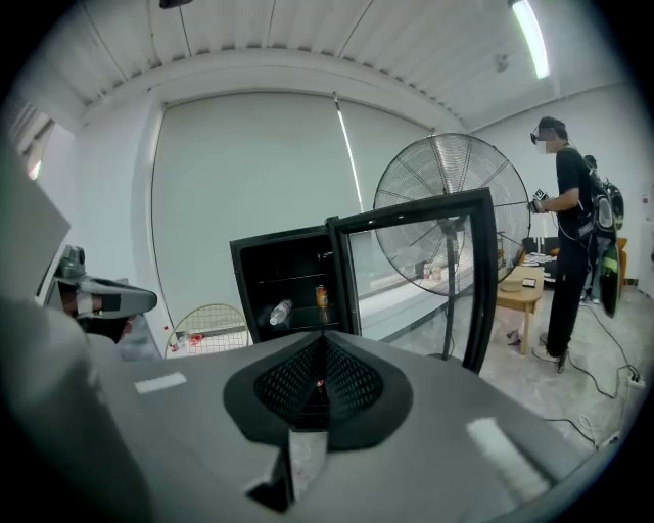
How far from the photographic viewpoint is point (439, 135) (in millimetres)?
526

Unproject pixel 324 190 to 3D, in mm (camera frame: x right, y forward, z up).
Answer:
(-3, 1188, 543)

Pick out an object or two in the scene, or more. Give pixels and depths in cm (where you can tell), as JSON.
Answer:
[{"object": "soda bottle", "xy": [278, 312], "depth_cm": 65.1}, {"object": "person standing", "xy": [564, 246]}, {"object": "open black fridge", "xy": [297, 260], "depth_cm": 75.3}, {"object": "low wooden table", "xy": [523, 291]}, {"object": "large pedestal fan", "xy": [451, 163], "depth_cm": 54.6}, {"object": "glass door", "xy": [480, 287]}]

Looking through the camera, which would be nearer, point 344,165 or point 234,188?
point 234,188

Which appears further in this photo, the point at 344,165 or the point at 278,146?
the point at 344,165

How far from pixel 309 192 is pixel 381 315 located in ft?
3.38

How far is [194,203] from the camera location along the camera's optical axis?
0.88 metres

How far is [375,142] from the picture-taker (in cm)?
134.8

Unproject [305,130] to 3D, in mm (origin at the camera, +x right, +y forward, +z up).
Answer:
(-172, 1113, 1107)

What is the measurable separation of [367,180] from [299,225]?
77.1cm

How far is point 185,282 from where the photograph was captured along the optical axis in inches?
34.81

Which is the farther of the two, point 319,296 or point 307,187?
point 307,187

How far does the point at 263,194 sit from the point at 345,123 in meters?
1.11

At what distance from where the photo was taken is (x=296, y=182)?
1115 mm

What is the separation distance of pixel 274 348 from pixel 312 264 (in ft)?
2.22

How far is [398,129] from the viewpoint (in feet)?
4.79

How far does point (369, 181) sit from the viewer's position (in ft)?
4.34

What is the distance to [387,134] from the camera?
1407 mm
